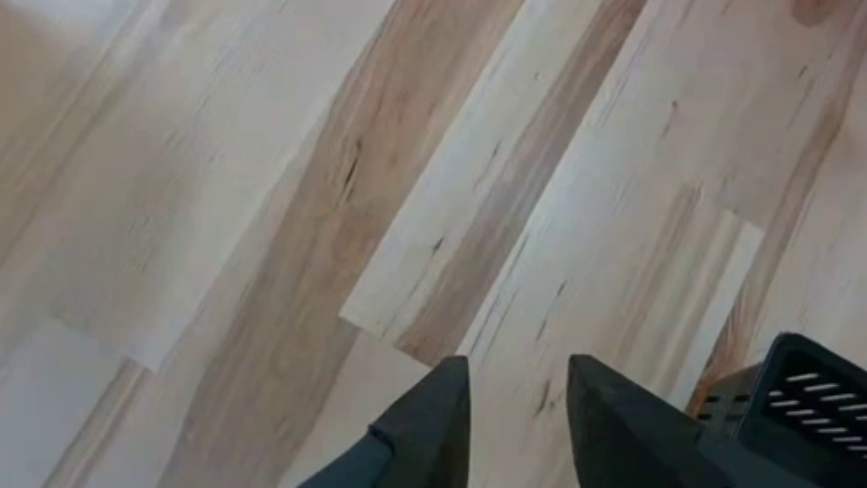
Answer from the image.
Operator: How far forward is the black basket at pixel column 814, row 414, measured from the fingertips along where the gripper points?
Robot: about 3.1 inches
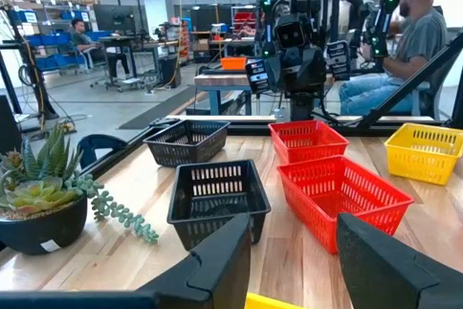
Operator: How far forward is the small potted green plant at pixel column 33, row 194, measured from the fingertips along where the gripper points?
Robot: about 8.3 inches
